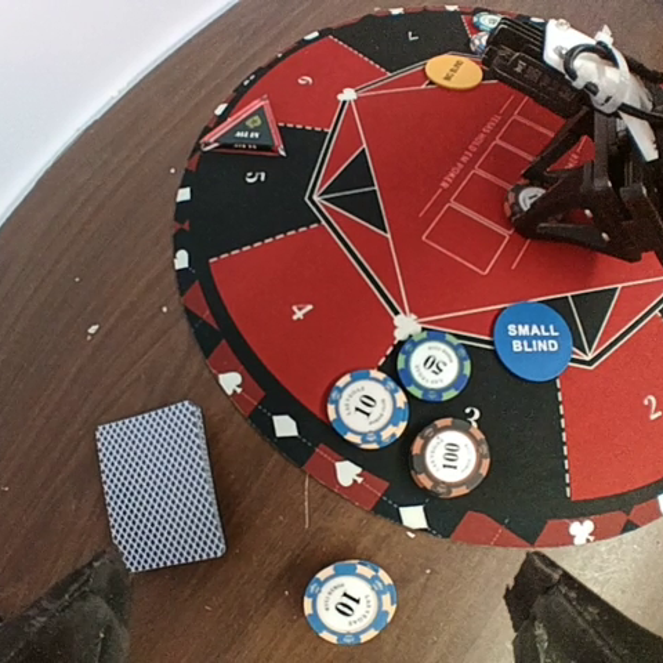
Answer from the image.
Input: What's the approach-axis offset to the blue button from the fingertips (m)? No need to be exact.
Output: 0.16
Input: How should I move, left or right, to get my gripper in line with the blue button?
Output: right
